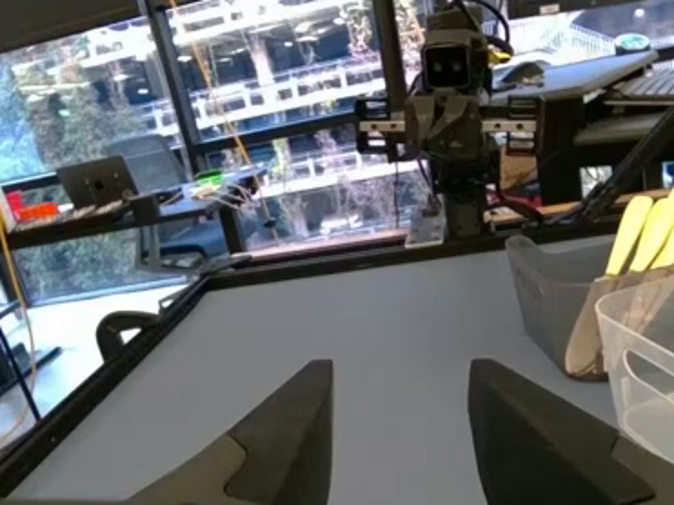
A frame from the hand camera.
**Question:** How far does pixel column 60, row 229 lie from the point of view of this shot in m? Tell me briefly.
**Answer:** Estimated at 2.20 m.

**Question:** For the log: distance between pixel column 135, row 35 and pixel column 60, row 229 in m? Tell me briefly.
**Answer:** The distance is about 1.44 m.

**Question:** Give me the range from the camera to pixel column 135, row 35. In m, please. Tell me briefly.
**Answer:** Around 3.17 m.

